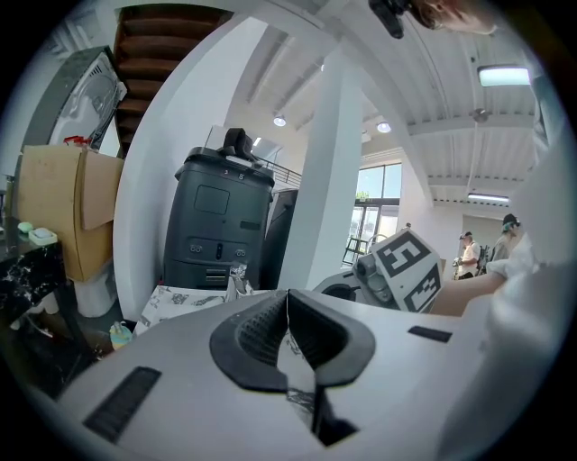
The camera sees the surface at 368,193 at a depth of 17.6 ft.
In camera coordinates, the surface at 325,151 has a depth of 2.0 ft.
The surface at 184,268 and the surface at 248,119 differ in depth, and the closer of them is the surface at 184,268.
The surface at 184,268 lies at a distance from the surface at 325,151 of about 2.9 ft.
